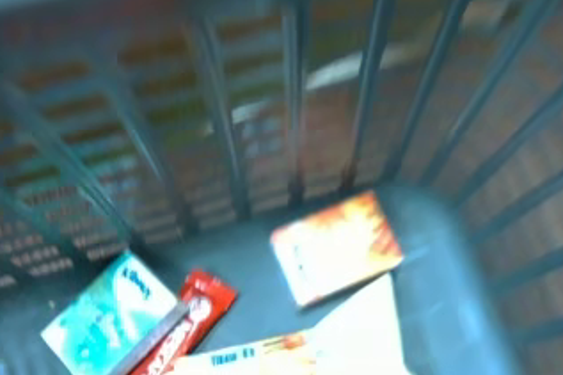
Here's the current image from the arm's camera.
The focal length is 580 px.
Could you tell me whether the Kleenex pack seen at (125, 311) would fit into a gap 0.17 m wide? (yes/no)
Yes

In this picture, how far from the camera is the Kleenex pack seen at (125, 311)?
35.2 cm

